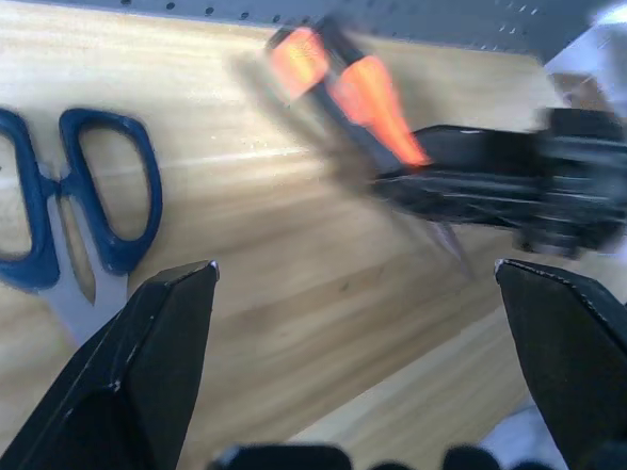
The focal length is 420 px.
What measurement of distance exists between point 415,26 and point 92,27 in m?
0.255

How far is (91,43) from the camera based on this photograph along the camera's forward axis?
0.702 feet

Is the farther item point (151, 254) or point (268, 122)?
point (268, 122)

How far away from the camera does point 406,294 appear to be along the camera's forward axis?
0.812ft

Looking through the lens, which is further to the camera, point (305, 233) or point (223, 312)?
point (305, 233)

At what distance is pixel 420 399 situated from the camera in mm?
224

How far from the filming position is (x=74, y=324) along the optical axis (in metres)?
0.158

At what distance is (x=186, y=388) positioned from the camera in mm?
82

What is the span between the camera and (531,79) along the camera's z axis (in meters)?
0.459

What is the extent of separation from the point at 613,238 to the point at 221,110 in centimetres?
20.2

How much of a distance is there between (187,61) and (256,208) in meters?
0.096

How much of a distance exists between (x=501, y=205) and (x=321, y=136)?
0.118 metres

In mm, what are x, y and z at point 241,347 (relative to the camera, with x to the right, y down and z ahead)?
(-32, 51, 189)

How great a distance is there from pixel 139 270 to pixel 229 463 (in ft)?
0.473

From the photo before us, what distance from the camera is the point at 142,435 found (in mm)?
65

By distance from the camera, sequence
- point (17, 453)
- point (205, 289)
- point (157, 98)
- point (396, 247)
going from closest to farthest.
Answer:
point (17, 453) < point (205, 289) < point (157, 98) < point (396, 247)

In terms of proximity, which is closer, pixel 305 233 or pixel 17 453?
pixel 17 453

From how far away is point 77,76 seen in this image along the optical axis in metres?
0.202

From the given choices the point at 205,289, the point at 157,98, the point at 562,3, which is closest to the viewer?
the point at 205,289

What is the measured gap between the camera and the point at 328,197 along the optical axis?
0.247m

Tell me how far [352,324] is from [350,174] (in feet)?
0.310

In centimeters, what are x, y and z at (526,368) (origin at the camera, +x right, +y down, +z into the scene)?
(4.7, 3.0, 9.1)

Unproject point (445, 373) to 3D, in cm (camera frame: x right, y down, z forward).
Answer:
(7.6, 8.0, 23.9)
